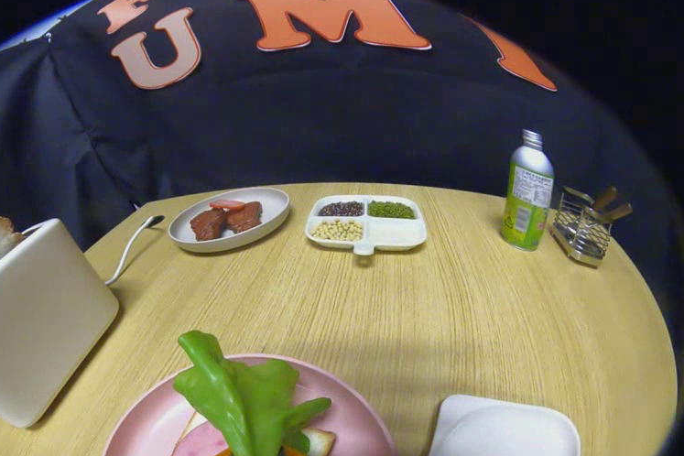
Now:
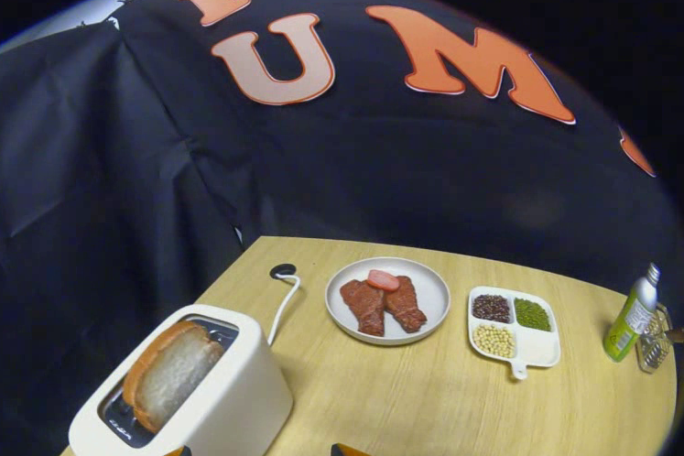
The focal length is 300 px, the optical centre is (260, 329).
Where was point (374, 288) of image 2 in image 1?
[215, 210]
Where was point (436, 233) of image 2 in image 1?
[308, 173]
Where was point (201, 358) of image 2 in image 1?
[5, 244]
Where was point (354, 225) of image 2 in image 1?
[234, 182]
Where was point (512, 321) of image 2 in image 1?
[362, 215]
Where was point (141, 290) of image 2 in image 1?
hidden
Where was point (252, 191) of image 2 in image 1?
[145, 168]
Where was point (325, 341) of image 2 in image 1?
[166, 261]
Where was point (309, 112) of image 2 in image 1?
[185, 88]
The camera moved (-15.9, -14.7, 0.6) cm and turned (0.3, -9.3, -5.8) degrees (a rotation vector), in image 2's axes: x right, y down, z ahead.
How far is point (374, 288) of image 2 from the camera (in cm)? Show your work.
Match in image 1: (215, 210)
Lens distortion: too large to triangulate
Estimated depth ≈ 45.4 cm
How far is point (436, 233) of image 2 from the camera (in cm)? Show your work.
Match in image 1: (308, 173)
Lens distortion: too large to triangulate
Estimated depth ≈ 59.3 cm
